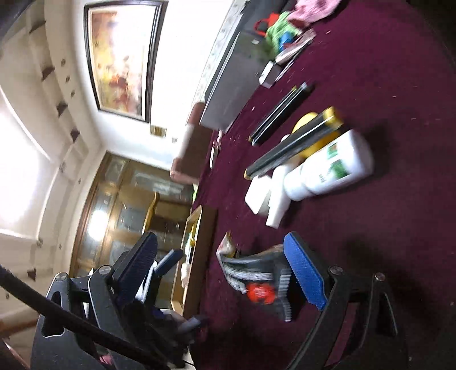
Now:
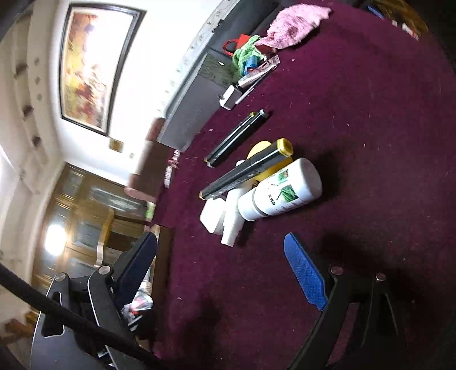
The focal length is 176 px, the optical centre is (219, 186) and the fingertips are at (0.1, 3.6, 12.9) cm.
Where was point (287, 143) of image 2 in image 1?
[336, 112]
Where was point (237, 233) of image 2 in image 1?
[283, 214]
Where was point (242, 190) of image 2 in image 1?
[288, 167]
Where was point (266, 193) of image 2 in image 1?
[314, 170]
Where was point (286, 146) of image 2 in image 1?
[335, 115]
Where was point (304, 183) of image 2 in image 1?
[355, 158]
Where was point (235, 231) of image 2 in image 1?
[281, 212]
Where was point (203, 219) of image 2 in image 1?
[247, 199]
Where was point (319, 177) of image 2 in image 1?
[370, 151]
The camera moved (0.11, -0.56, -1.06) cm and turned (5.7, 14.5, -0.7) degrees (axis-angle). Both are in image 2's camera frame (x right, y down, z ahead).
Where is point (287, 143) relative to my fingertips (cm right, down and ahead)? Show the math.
In image 1: (336, 112)
Lens distortion: too large to triangulate
Depth by eye ~ 12.1 cm
Right of the camera ~ 5.1 cm
Down from the camera ~ -3.2 cm
Offset = (right, down, depth) - fingertips = (5.1, -3.2, 12.1) - (0.1, 3.6, 12.9) = (5.0, -6.8, -0.8) cm
Between the fingers? no
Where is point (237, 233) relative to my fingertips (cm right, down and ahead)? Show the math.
In image 1: (283, 214)
Lens distortion: small
With the camera's turn undone = (283, 214) rotated by (-5.7, -14.5, 0.7) degrees = (236, 231)
Parallax in y = 231 - 233 = -2 px, too small to triangulate
Depth by eye ~ 19.0 cm
Right of the camera ~ 2.1 cm
Down from the camera ~ 5.2 cm
Offset = (right, down, depth) - fingertips = (2.1, 5.2, 19.0) - (0.1, 3.6, 12.9) = (2.0, 1.6, 6.1) cm
Between the fingers? no
